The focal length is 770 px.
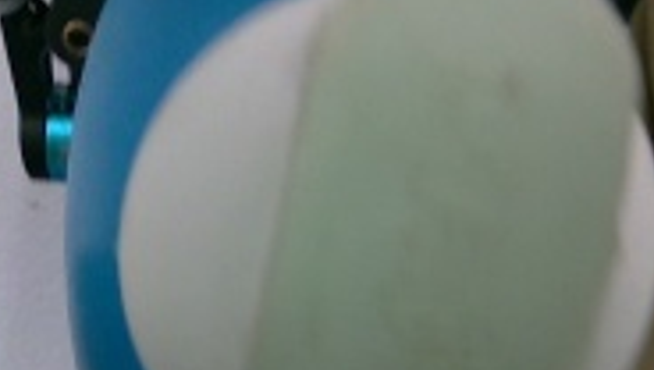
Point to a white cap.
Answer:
[385,225]

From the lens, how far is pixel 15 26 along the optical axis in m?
0.124

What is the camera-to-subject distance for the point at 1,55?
0.965ft

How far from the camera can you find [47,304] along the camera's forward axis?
0.964ft

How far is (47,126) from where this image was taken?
130 millimetres
